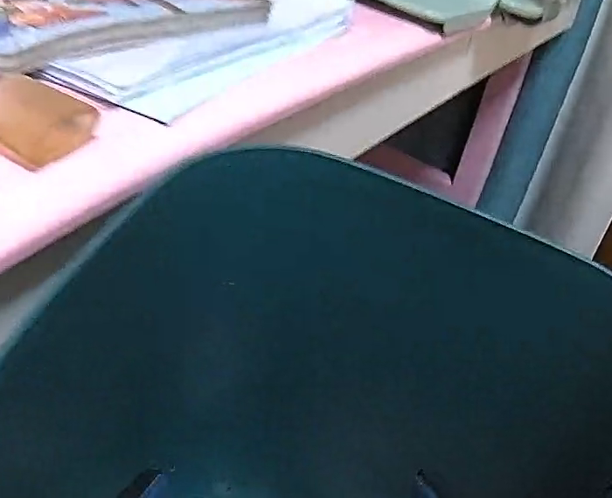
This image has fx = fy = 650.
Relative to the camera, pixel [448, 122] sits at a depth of 1255 millimetres.
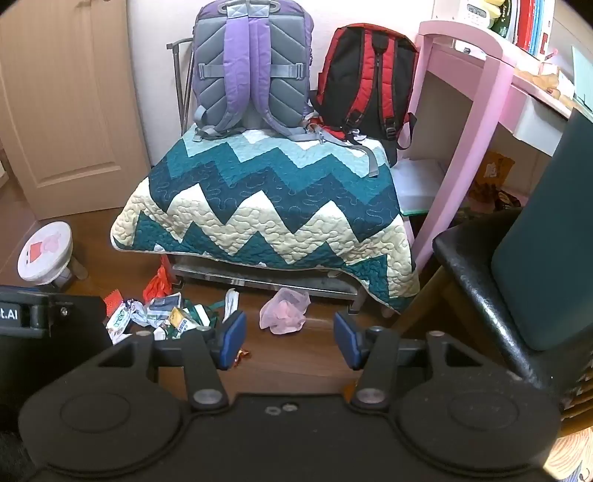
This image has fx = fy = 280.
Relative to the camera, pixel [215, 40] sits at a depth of 511 millimetres.
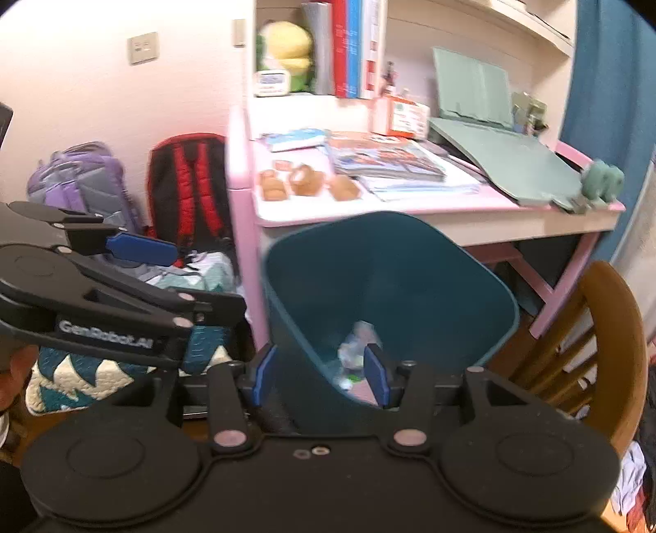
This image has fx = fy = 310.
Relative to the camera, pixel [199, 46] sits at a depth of 583 millimetres.
